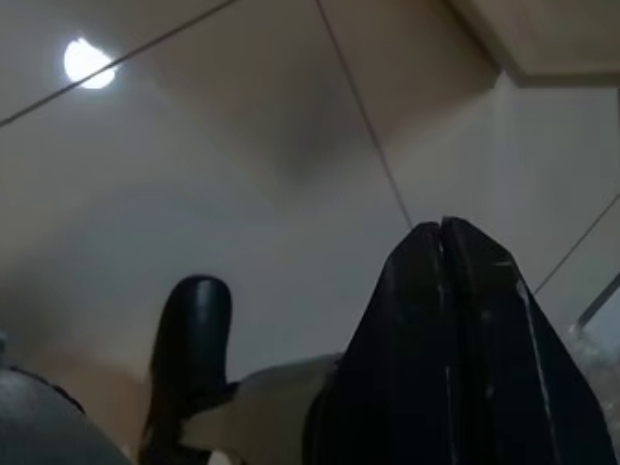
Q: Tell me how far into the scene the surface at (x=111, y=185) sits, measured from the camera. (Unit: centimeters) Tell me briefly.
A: About 67.5 cm from the camera.
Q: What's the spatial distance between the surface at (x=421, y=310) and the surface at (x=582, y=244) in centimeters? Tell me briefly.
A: Roughly 115.3 cm.
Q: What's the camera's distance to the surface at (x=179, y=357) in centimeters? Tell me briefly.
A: Somewhere near 72.5 cm.
